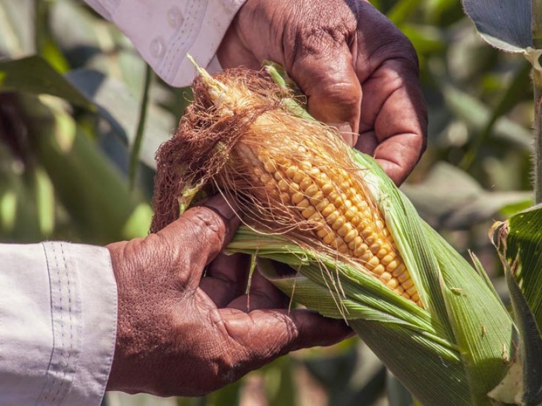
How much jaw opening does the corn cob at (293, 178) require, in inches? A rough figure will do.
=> 2 in
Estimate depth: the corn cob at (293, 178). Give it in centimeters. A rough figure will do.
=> 58 cm
